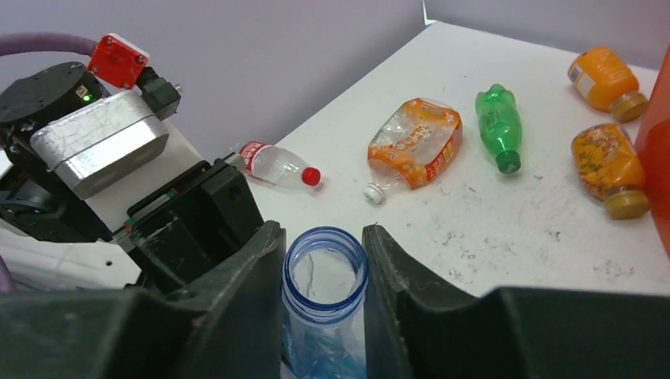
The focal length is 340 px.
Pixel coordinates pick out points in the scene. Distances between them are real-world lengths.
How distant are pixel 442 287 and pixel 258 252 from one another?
55mm

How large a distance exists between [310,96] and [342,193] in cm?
30.1

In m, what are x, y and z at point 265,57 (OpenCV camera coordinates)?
(-0.134, -0.262, 0.679)

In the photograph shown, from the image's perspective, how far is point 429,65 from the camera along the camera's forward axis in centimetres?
73.8

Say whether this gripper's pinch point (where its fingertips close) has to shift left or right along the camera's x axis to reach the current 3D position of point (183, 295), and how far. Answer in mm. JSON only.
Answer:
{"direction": "left", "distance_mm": 28}

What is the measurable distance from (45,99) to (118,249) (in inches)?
11.36

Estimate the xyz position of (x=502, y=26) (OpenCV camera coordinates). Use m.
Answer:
(0.358, -0.342, 0.714)

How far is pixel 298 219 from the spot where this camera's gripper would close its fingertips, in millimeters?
448

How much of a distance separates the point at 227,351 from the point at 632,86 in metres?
0.636

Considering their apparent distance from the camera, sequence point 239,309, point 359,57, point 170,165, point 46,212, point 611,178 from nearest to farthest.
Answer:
1. point 239,309
2. point 170,165
3. point 46,212
4. point 611,178
5. point 359,57

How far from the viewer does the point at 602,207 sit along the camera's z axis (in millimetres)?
434

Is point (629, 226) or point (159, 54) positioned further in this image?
point (159, 54)

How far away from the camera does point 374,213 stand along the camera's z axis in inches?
21.52

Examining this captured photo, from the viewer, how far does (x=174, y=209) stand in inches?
6.75

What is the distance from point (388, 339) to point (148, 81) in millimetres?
139

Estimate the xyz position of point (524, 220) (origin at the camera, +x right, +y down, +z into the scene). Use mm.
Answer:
(258, 43, 458)

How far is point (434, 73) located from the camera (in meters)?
0.713

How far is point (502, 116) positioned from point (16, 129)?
1.770 ft

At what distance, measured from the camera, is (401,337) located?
0.068 m

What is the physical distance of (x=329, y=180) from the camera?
62.6cm

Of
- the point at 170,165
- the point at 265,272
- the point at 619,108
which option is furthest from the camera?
the point at 619,108

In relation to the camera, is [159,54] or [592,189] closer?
[592,189]

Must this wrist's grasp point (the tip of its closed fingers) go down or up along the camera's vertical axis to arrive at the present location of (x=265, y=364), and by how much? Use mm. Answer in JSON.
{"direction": "down", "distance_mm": 30}

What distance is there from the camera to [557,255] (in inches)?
16.42

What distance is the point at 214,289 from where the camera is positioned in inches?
3.03

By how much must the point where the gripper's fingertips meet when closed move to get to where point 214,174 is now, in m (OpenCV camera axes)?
(-0.061, -0.026, 0.036)

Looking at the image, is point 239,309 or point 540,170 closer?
point 239,309
